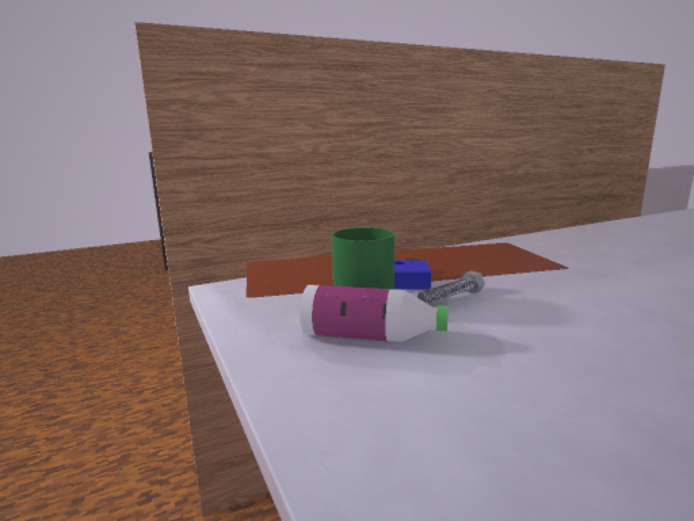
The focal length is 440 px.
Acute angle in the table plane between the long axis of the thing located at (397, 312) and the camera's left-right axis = 12°
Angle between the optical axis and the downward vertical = 74°
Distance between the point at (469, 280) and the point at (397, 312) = 22.6 centimeters
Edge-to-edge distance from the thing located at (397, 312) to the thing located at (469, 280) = 7.2 centimeters
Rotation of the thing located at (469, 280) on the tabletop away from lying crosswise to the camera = 37°
